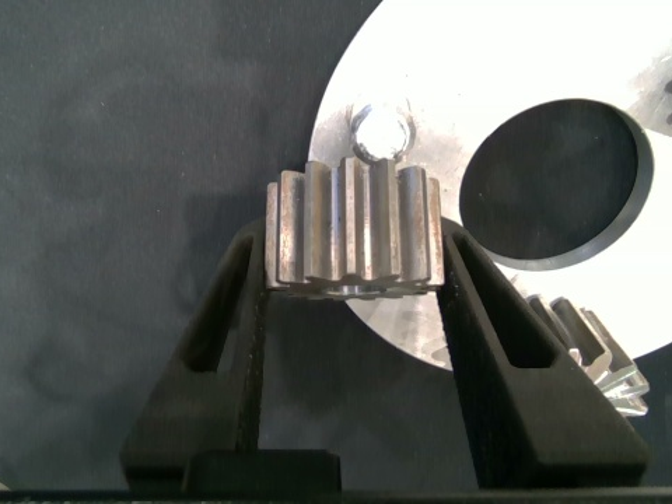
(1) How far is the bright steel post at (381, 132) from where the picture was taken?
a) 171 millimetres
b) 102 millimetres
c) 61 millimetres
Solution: b
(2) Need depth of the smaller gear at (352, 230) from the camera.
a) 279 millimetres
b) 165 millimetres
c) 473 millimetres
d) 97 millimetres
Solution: d
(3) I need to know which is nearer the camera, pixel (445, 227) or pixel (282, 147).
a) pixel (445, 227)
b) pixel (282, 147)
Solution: a
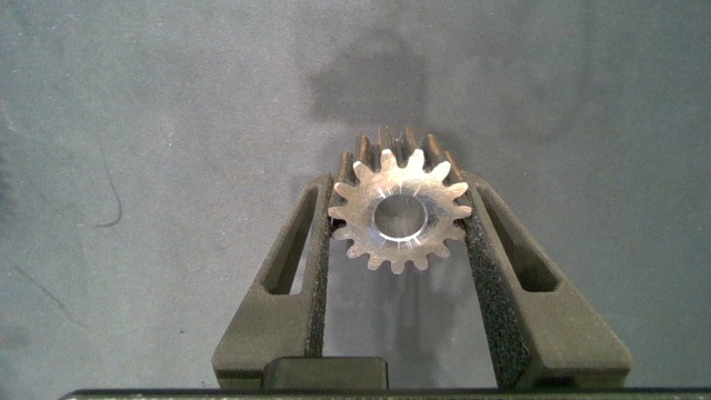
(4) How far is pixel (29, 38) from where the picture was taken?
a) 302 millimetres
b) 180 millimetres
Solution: b
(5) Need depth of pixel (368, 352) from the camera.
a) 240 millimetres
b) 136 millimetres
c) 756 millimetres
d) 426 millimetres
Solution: a
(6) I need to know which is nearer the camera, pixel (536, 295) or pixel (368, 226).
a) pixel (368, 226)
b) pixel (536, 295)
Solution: b
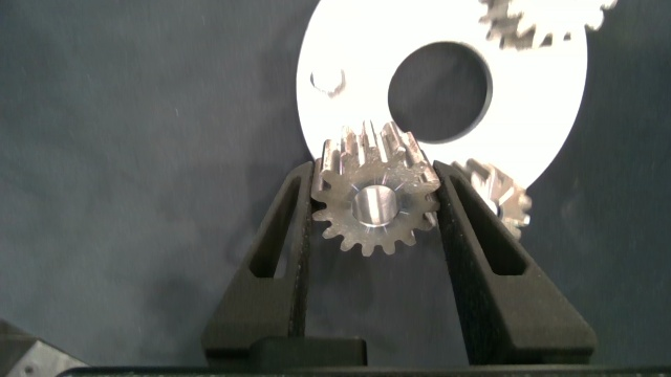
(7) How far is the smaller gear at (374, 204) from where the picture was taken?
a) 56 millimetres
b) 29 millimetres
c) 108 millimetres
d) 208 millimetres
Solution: c
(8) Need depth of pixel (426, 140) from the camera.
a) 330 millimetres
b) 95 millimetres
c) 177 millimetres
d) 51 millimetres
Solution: c
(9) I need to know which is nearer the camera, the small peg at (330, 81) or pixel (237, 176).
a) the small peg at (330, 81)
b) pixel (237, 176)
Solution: a
